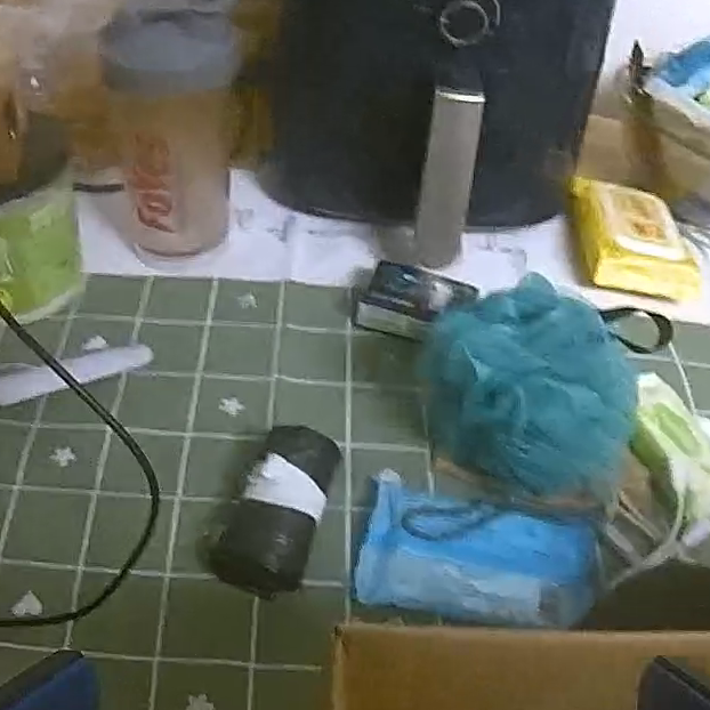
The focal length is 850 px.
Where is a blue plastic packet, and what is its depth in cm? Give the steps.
Pixel: (437, 553)
Endpoints: (365, 535), (594, 587)
Span in pixels = sqrt((594 - 365)**2 + (587 - 535)**2) = 235 px
True span ~ 12.9 cm
Depth = focal length * true span / span in pixels = 850 * 12.9 / 235 = 46.7 cm
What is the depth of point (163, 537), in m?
0.455
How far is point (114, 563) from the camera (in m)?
0.440
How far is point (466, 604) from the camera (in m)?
0.435
